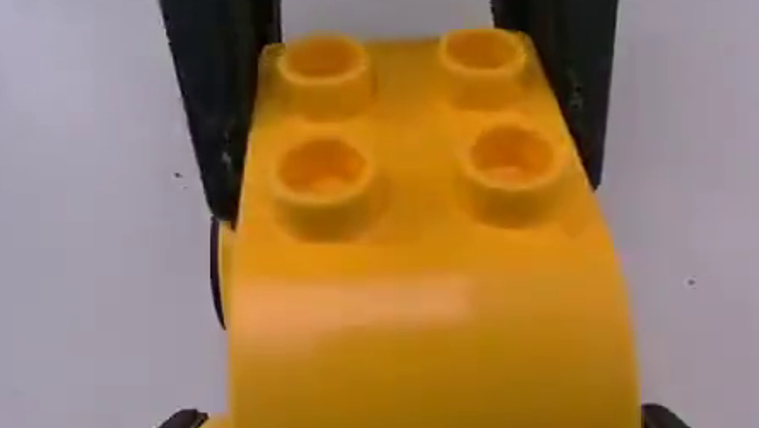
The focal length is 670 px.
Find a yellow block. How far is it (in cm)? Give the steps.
Position in the image: (435, 391)
Endpoints: (226, 306), (618, 276)
Apparent size = √((618 − 226)² + (306 − 276)²) = 393 px
Actual size ≈ 3.4 cm
Distance = focal length × actual size ÷ apparent size = 670 × 3.4 ÷ 393 = 5.8 cm
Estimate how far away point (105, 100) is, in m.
0.16
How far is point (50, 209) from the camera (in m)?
0.14
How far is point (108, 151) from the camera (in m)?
0.15
